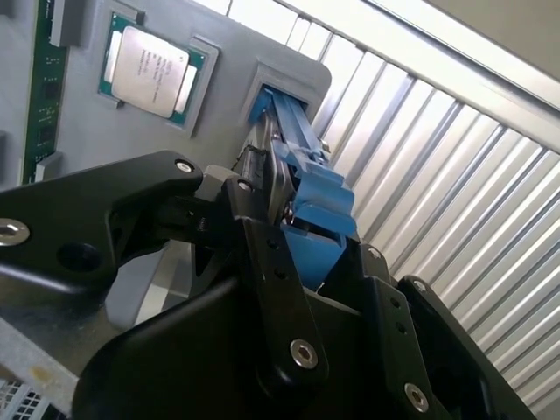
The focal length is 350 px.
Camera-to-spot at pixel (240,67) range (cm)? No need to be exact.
approximately 23 cm

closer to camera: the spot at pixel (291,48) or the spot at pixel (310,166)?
the spot at pixel (310,166)

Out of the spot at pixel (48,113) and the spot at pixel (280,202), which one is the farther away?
the spot at pixel (48,113)

